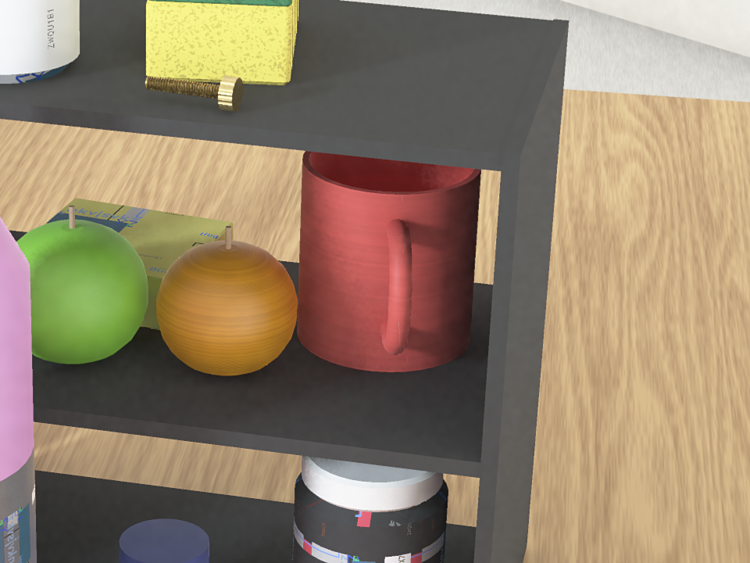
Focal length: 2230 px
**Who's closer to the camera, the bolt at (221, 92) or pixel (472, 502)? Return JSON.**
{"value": "bolt at (221, 92)"}

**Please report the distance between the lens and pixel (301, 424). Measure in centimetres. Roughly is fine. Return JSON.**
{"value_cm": 96}

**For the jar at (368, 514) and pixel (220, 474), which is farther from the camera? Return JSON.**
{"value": "pixel (220, 474)"}

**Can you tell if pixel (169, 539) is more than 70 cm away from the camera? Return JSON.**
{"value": true}

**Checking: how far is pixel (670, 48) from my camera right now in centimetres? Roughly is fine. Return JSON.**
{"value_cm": 425}

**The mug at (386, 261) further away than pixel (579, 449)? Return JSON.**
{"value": false}

